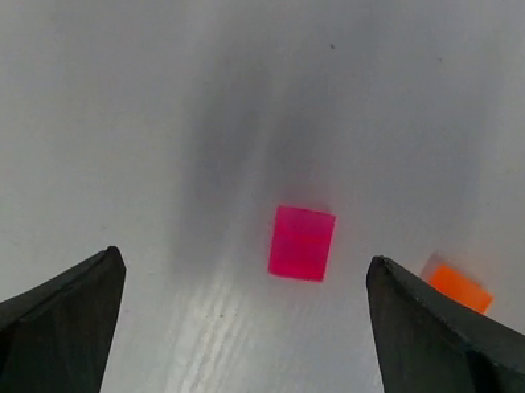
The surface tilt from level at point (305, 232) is 9 degrees.
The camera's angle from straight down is 4 degrees.
